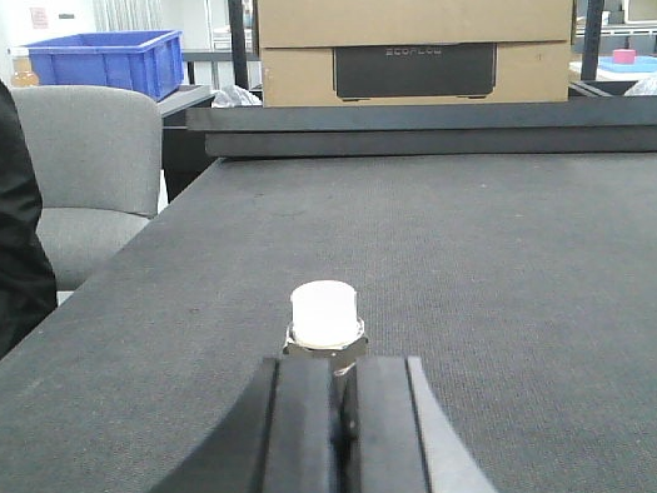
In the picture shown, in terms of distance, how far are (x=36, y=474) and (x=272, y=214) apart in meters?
0.427

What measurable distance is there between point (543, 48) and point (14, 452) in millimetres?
856

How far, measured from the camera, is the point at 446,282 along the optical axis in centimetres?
53.0

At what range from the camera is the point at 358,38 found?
0.921 meters

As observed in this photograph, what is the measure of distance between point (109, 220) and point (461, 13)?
0.771 metres

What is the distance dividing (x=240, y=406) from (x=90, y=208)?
4.147ft

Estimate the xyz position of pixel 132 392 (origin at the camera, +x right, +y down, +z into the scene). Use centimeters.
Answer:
(-12.4, 9.2, 39.7)

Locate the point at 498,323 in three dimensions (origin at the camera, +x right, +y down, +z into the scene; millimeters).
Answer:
(126, 57, 461)

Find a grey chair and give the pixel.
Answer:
[88, 163]

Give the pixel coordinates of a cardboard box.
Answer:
(413, 25)

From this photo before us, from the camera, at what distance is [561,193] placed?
0.755 meters

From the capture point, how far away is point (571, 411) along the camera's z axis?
364 mm

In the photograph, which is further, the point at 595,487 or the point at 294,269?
the point at 294,269

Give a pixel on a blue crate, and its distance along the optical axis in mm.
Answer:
(106,60), 1500 mm

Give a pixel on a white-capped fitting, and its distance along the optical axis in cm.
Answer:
(324,310), 29.2 cm

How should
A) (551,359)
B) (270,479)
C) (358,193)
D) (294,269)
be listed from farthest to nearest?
1. (358,193)
2. (294,269)
3. (551,359)
4. (270,479)

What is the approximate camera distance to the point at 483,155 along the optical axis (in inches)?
36.87

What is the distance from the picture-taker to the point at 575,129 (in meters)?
0.933

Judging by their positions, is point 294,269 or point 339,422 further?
point 294,269

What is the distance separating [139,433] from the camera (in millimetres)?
358

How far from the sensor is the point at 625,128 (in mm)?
924
